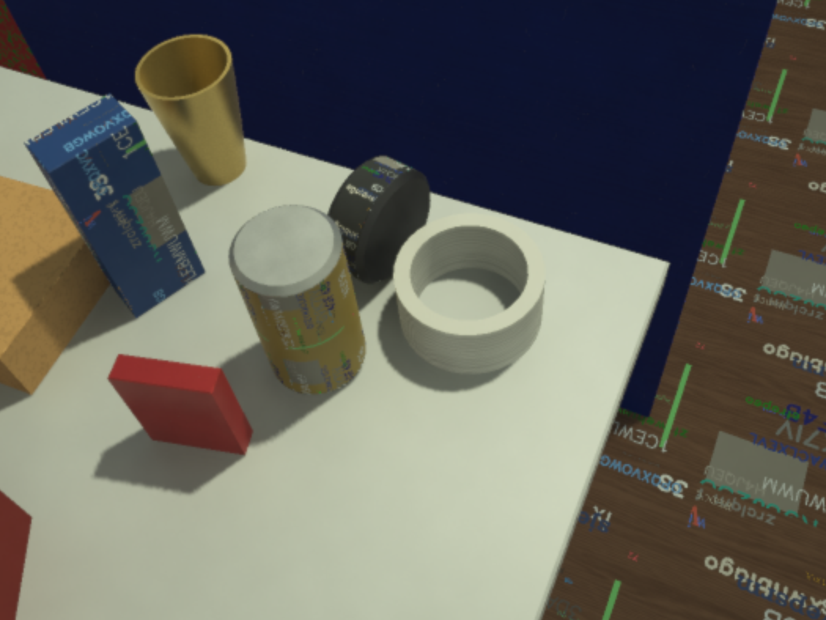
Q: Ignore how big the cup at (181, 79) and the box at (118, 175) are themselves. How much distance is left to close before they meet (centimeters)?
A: 4.9
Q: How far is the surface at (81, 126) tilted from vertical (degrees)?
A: 90
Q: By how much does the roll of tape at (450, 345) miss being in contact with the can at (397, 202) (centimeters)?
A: 1.3
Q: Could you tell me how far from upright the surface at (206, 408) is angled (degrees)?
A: 0
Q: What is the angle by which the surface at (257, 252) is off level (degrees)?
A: 0
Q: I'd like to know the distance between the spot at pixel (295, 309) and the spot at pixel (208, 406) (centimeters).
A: 7.8
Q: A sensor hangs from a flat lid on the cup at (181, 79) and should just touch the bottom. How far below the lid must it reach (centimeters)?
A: 9.8
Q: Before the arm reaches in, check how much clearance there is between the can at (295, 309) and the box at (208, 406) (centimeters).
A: 3.6
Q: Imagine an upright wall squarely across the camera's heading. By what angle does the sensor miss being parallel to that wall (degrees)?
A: 56
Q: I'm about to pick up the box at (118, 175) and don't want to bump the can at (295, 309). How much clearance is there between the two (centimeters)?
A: 8.4
